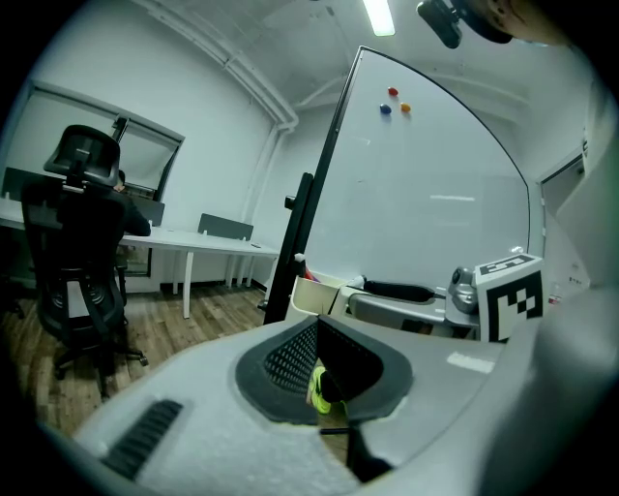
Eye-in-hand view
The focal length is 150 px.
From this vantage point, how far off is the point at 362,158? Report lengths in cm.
It's 25.4 centimetres away.
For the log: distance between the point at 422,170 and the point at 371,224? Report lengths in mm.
Around 181 millimetres, point to point.
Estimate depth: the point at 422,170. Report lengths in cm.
Depth: 25.7 centimetres.
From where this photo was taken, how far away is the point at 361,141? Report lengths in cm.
Estimated at 25.2 centimetres.
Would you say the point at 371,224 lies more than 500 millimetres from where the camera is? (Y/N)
N
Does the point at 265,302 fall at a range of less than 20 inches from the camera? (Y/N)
Y
